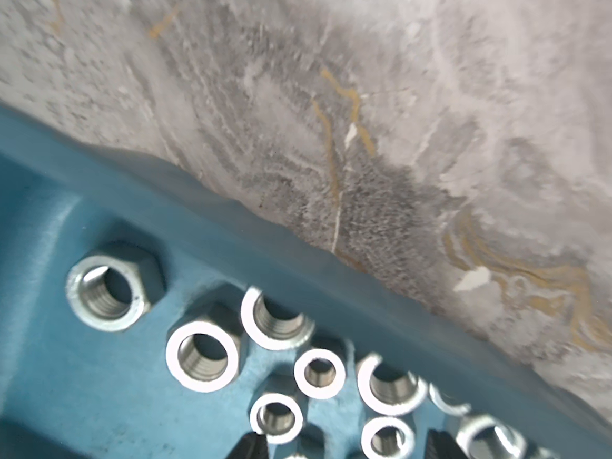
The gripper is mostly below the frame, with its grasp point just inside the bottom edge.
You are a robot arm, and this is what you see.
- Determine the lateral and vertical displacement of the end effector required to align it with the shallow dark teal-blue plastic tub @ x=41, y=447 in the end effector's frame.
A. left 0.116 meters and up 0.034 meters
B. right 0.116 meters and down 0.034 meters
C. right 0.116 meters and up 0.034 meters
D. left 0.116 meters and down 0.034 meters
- D
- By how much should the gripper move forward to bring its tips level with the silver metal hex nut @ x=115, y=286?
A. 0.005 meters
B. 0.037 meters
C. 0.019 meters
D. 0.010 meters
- B
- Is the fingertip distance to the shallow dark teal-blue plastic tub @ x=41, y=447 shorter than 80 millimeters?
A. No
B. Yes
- A
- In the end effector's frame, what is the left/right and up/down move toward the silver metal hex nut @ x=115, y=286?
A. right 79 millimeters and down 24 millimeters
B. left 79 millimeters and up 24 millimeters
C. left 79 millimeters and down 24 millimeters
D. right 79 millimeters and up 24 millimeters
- B
